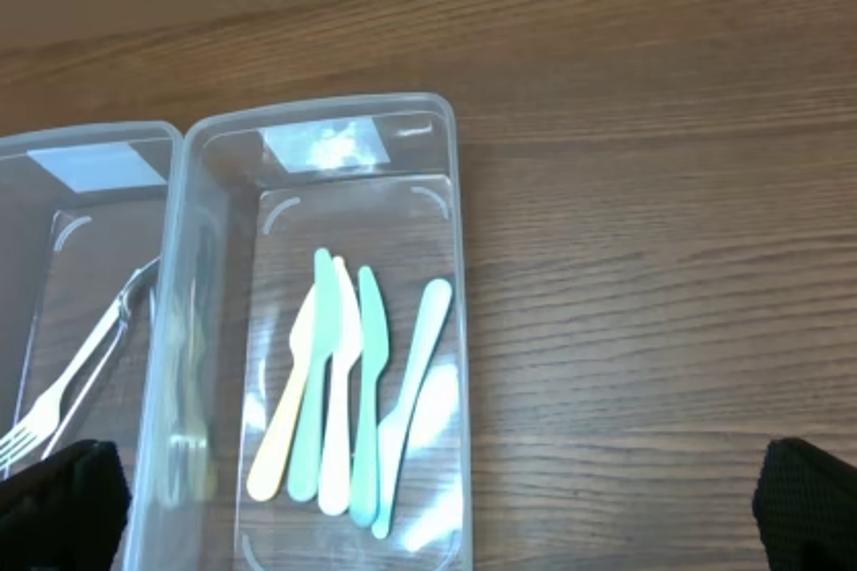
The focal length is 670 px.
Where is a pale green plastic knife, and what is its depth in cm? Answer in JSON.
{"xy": [307, 444], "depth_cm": 45.4}
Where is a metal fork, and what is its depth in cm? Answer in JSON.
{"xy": [33, 430], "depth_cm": 49.6}
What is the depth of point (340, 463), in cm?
44.4
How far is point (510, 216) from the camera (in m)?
0.498
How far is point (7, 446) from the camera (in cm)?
49.3
